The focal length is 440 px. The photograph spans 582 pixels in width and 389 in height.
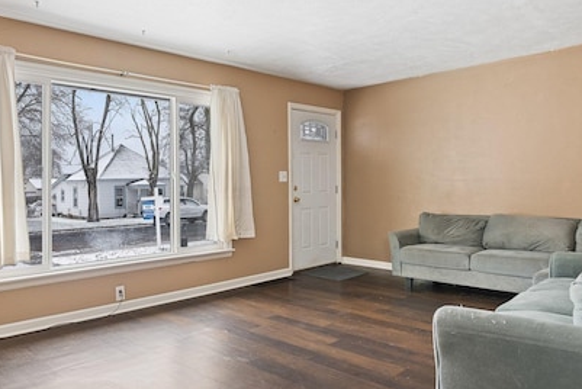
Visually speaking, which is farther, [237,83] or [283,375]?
[237,83]

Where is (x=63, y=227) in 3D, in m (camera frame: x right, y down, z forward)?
(-2.01, 0.29, 3.68)

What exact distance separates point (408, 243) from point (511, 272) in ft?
3.75

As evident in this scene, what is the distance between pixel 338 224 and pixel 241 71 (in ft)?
8.74

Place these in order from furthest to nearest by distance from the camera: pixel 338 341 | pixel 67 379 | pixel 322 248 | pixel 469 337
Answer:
pixel 322 248, pixel 338 341, pixel 67 379, pixel 469 337

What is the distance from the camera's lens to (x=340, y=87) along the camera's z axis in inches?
250

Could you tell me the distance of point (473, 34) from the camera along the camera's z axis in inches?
166

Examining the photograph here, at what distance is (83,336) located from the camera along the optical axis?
331cm

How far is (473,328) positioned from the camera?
6.12 feet

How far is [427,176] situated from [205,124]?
2.91m

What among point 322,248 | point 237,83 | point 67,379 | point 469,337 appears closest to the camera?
point 469,337

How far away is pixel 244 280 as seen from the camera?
16.7 ft

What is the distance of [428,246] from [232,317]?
96.5 inches

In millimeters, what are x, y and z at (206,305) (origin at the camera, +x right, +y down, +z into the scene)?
(-832, 1079, 4231)

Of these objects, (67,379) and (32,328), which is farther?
(32,328)

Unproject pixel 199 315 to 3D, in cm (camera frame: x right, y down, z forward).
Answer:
(-83, 109, 390)

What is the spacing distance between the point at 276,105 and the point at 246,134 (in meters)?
0.67

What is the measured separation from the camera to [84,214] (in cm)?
385

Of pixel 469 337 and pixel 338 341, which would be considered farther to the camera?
pixel 338 341

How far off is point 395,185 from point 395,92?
123 cm

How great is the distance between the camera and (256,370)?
2776 mm

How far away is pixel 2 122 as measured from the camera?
121 inches

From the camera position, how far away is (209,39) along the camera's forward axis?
407 cm
